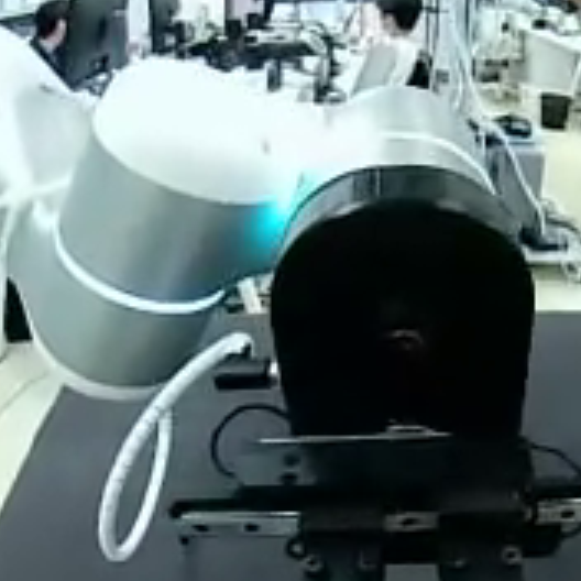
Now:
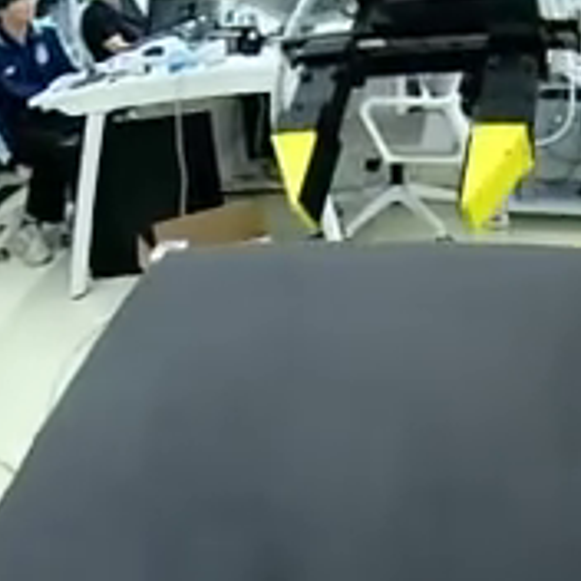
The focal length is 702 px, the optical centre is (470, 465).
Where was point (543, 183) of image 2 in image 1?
hidden
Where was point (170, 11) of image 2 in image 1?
[82, 64]
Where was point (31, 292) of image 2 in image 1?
out of view
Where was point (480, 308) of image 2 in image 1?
hidden
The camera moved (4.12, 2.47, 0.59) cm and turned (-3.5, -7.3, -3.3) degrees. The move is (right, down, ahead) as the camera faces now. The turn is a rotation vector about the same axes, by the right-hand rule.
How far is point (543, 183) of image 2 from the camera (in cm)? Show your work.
Same point in image 1: hidden, so can't triangulate
Depth ≈ 245.3 cm
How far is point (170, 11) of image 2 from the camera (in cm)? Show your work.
Same point in image 1: (82, 64)
Lens distortion: too large to triangulate
Depth ≈ 207.9 cm
